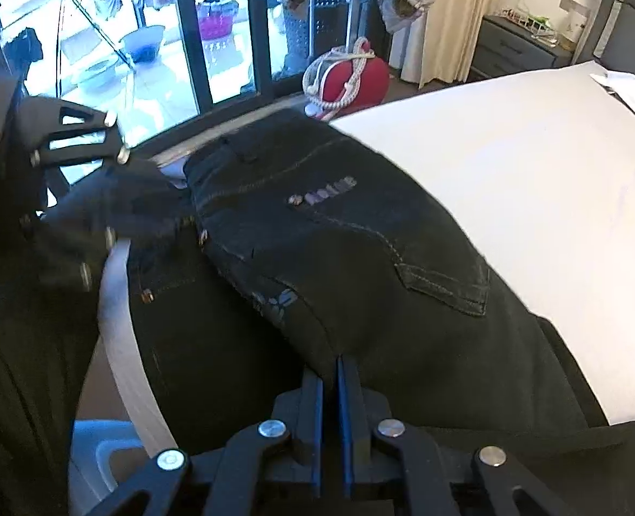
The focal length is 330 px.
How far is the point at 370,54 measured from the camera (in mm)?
1032

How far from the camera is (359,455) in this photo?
0.068m

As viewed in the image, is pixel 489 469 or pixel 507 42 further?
pixel 507 42

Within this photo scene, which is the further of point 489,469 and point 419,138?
point 419,138

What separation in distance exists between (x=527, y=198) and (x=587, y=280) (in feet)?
0.403

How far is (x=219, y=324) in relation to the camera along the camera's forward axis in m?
0.171

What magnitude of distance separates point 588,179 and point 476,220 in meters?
0.293

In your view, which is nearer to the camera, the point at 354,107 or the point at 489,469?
the point at 489,469

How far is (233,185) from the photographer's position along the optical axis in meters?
0.201

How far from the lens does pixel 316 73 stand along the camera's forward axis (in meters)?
1.068

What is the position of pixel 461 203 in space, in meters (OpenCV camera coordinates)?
(0.151, -0.059, 0.322)

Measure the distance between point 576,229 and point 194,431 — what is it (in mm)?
439

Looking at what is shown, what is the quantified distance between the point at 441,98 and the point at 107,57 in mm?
2295

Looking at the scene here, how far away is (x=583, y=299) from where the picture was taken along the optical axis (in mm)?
258

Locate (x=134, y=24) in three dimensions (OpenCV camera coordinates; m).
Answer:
(-1.250, -1.619, 1.582)

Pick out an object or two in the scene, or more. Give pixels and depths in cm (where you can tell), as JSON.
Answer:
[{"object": "light blue plastic bin", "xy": [92, 449]}, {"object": "white bed", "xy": [568, 200], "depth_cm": 34.9}, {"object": "red bag", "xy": [353, 75], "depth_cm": 101.7}]

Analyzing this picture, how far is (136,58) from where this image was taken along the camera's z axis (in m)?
1.735

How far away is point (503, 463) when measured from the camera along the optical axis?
58 mm
